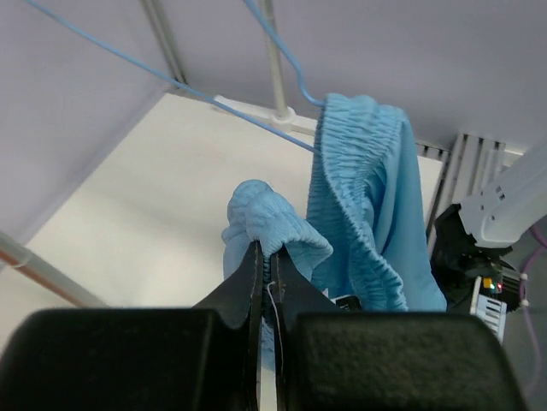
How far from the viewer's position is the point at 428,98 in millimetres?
658

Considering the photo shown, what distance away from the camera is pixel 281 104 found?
0.711 m

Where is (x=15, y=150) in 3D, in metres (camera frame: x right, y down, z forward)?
(-0.486, -0.109, 0.618)

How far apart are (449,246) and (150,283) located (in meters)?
0.483

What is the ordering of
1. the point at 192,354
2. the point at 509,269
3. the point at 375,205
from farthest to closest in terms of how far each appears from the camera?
the point at 509,269
the point at 375,205
the point at 192,354

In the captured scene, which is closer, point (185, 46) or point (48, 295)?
point (48, 295)

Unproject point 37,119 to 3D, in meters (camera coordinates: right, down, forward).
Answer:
(-0.459, -0.172, 0.636)

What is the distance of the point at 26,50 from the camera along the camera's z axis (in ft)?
1.915

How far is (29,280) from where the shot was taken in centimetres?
62.2

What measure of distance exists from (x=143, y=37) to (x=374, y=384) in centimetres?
93.5

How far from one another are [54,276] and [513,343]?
0.621 metres

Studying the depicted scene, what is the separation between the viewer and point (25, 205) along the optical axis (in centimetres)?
66.9

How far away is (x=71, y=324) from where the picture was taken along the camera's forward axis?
0.034m

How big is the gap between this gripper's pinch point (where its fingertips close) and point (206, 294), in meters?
0.451

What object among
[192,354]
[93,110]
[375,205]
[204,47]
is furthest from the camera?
[204,47]

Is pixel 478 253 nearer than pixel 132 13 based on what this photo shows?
Yes

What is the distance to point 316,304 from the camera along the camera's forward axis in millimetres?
80

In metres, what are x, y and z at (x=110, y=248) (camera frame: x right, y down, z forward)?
(-0.317, 0.077, 0.640)

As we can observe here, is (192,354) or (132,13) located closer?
(192,354)

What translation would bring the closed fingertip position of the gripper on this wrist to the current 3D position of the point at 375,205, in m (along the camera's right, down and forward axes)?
(0.069, -0.022, 0.074)

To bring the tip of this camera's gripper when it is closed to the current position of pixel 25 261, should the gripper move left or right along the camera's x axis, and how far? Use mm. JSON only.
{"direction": "left", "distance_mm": 256}

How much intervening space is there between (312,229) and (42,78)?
0.704 m

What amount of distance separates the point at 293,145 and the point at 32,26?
0.523m

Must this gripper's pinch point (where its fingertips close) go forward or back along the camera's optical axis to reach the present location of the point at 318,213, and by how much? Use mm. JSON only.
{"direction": "forward", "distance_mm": 60}

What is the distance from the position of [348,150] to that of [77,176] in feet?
2.421

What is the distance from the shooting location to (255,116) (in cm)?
77.4

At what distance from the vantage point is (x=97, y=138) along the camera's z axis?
2.539 ft
